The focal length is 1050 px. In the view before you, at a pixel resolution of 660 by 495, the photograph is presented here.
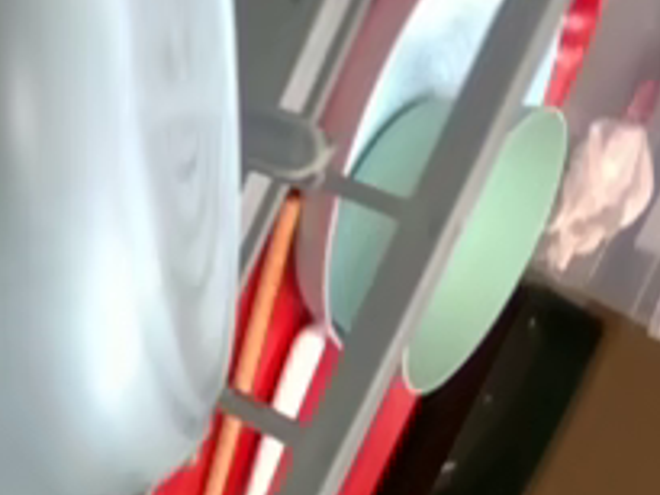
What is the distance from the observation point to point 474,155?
21.8 centimetres

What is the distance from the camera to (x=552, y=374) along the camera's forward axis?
0.789m

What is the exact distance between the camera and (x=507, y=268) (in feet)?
1.565

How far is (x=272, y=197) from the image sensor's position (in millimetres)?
235

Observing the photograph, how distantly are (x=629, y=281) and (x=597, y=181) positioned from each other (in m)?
0.052

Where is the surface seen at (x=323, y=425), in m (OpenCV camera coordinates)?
(-0.002, 0.038, 0.224)

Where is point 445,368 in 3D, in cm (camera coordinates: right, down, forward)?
(4.5, 5.0, 44.4)

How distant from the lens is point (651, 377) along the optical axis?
1.096 metres

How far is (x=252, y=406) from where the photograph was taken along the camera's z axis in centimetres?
22.8

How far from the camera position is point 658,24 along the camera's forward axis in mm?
550

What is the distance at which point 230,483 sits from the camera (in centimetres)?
41.2

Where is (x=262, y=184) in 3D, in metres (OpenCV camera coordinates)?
(-0.016, -0.013, 0.232)

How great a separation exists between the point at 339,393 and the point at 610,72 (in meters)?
0.378

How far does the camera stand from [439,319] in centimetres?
46.0
